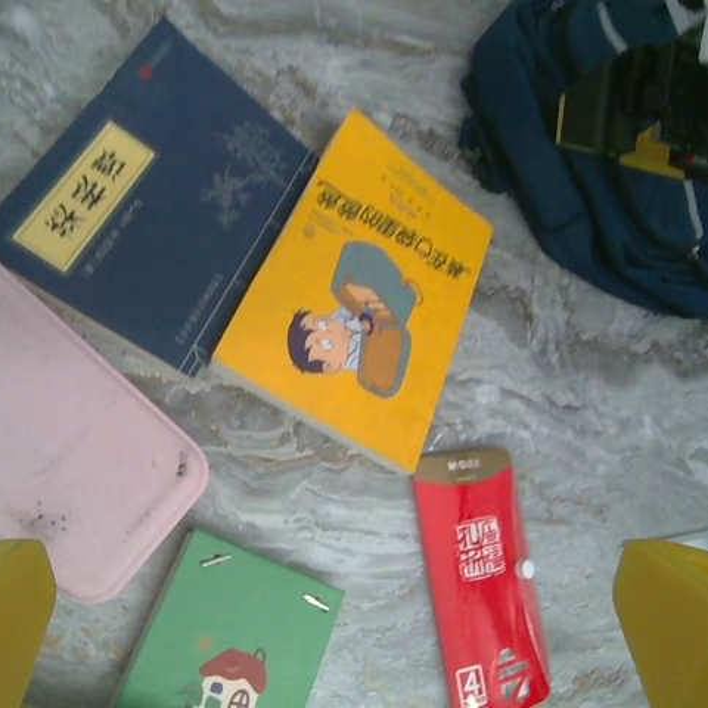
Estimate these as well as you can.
Someone told to hand over the left one of the yellow book at pixel 344,328 and the navy book at pixel 148,217, as seen in this photo, gives the yellow book at pixel 344,328. Was that wrong? Answer: yes
The navy book at pixel 148,217 sits toward which compass direction, west or east, if this photo was taken with the camera level and looking south? Answer: east
Using top-left origin pixel coordinates, which of the navy book at pixel 148,217 or the yellow book at pixel 344,328 has the minimum vertical coordinate? Answer: the navy book
